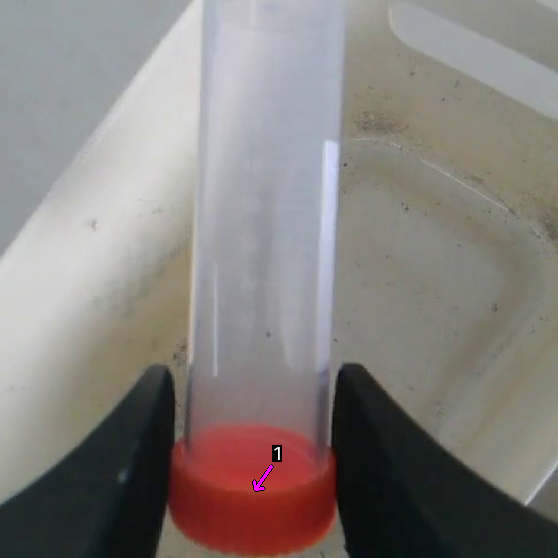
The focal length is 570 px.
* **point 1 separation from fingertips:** 0.024 m
